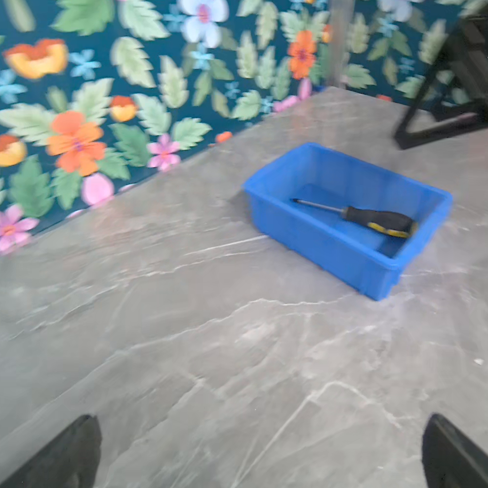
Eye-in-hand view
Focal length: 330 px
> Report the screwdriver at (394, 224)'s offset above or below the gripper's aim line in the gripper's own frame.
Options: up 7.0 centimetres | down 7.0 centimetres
down 7.0 centimetres
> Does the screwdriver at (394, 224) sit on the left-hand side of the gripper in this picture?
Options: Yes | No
No
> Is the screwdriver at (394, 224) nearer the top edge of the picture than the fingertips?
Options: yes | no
yes
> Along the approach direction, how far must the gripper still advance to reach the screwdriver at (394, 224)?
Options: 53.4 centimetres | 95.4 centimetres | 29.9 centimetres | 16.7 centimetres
29.9 centimetres
